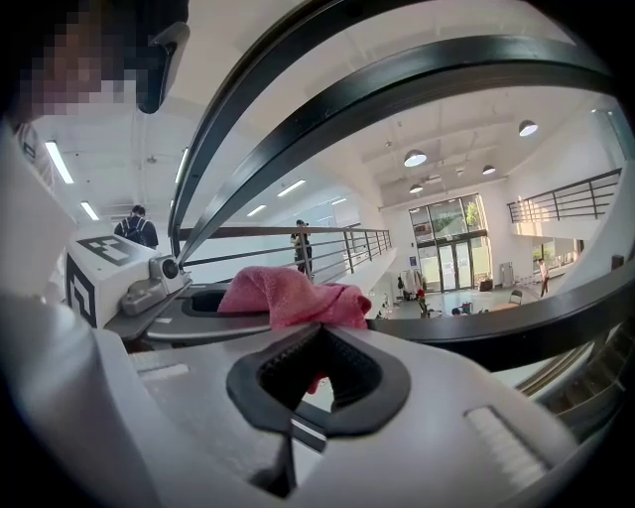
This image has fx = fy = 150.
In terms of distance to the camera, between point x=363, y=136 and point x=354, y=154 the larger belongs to point x=354, y=154.
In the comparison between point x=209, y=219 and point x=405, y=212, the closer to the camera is point x=209, y=219.
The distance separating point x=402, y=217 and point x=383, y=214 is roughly 0.89m.
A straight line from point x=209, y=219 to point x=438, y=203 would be 7.97m long.
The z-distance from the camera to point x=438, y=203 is 5.68m.
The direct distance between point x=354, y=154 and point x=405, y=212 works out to 3.86m.
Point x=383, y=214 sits 6.81m from the camera.
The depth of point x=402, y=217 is 6.41m.
